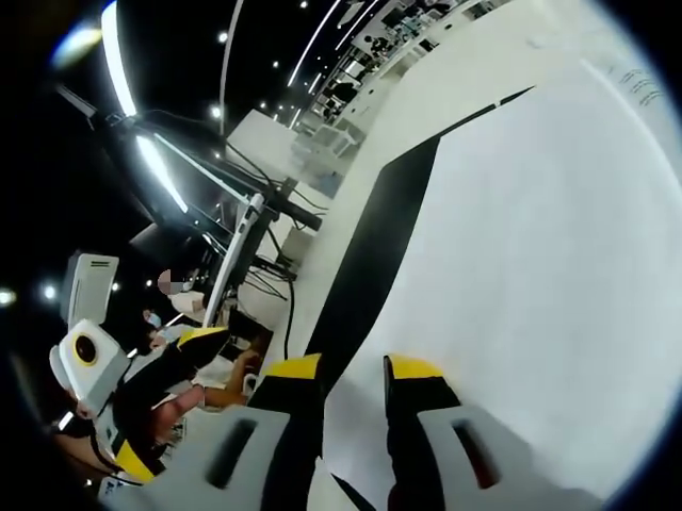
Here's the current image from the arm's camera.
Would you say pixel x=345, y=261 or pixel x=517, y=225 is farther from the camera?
pixel x=345, y=261

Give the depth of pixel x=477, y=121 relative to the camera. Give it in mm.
143

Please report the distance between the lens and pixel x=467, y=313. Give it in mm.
91

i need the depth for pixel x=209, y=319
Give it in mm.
294

